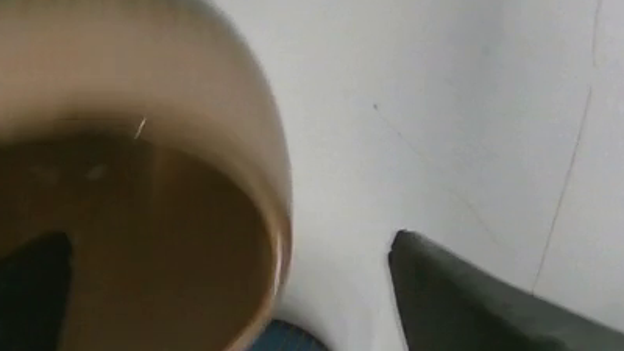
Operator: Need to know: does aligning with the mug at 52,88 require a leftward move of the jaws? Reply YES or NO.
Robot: YES.
